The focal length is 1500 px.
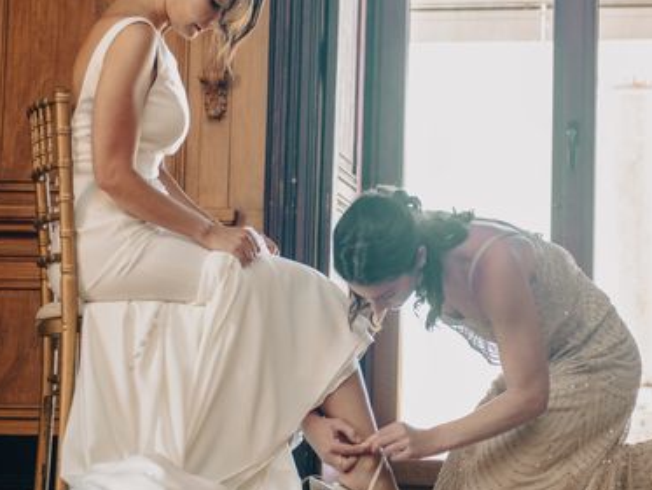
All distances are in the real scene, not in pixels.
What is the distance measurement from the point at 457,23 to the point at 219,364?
369cm

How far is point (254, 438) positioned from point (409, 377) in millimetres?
2273

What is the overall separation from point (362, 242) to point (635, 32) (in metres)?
5.31

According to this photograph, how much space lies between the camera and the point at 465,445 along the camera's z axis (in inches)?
120

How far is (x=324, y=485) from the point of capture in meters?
3.30

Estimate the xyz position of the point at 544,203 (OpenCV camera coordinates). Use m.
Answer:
(0.78, -0.15, 5.31)

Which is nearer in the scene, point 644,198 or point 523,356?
point 523,356

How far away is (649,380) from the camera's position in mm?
7945

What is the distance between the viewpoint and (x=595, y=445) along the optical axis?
3.23m

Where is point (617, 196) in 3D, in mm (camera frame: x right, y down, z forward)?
(1681, -276, 8565)

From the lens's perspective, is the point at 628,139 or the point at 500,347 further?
the point at 628,139

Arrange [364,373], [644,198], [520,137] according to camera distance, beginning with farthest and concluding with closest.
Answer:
[644,198], [520,137], [364,373]

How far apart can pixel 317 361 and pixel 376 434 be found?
24 cm

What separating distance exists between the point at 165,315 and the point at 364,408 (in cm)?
46

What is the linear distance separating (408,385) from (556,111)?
3.72 ft

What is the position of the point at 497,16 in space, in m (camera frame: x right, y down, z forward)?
(0.73, -0.98, 6.39)

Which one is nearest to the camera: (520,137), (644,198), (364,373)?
(364,373)

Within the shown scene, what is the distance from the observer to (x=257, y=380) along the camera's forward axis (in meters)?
3.08

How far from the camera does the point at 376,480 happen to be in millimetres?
3125

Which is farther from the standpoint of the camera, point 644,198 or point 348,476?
point 644,198

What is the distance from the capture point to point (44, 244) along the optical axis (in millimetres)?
3396

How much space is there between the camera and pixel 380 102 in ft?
16.0

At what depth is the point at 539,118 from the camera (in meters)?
5.51
